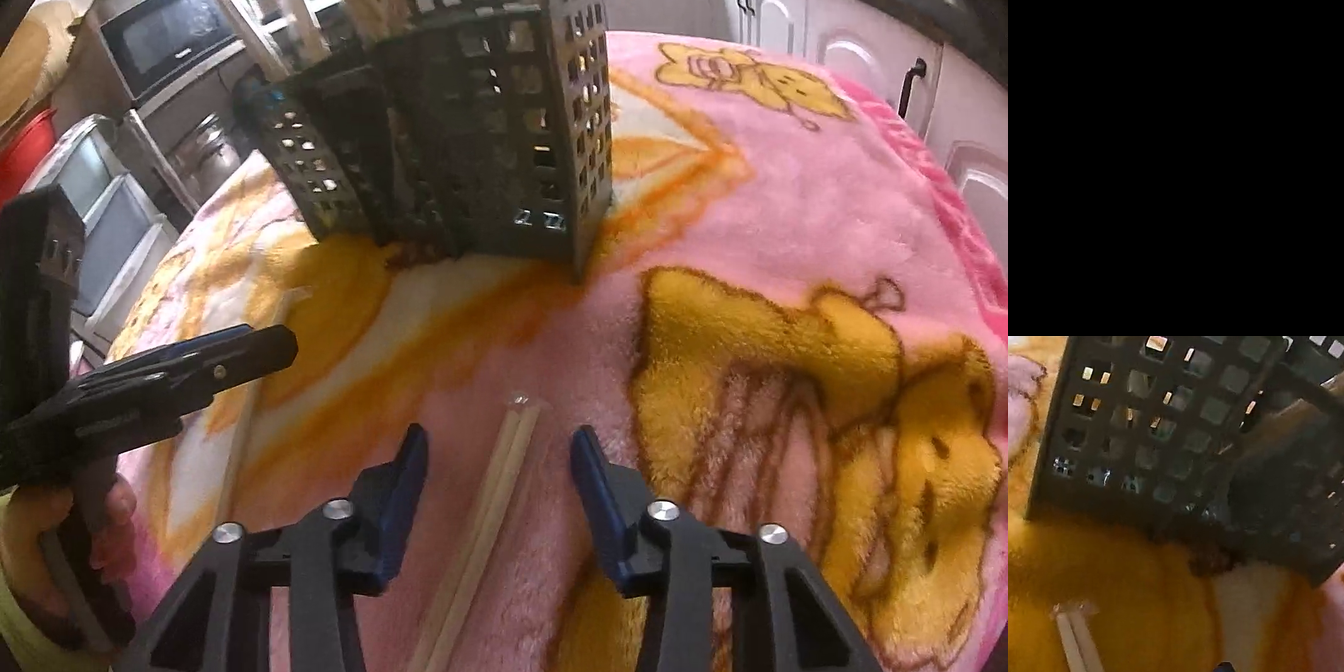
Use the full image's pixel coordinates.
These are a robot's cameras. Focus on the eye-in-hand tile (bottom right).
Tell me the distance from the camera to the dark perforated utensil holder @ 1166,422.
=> 5.3 inches
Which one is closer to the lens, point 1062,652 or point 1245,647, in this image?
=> point 1062,652
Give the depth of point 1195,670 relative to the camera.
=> 5.2 inches
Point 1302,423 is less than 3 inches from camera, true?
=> no
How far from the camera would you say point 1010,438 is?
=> 7.0 inches
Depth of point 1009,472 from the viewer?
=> 6.3 inches
